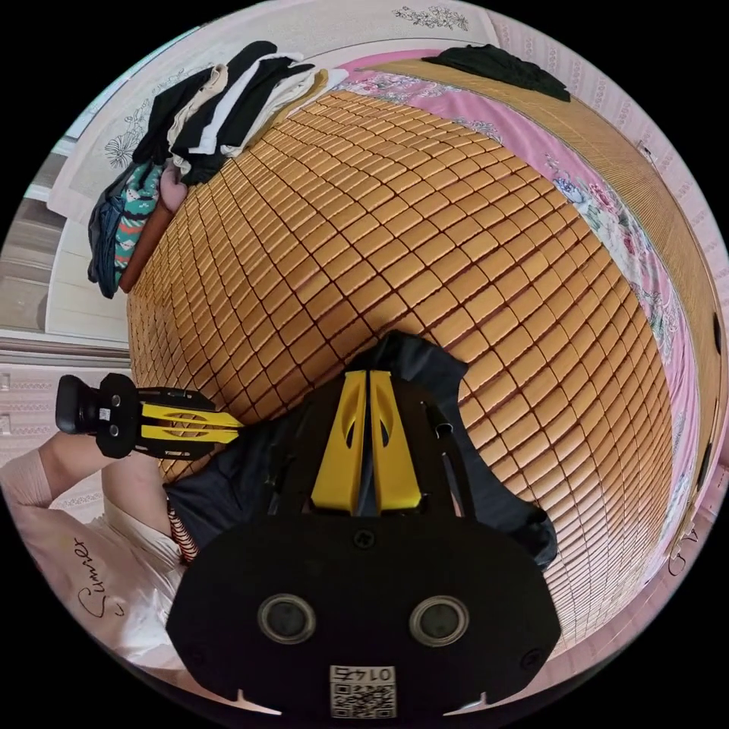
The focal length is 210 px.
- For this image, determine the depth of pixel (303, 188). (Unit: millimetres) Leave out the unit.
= 204
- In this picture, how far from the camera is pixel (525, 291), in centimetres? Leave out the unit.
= 14.6
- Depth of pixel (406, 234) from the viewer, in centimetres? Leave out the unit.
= 17.1
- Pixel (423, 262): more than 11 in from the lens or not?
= no
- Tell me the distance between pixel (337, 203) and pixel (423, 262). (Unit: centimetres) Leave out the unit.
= 12.3
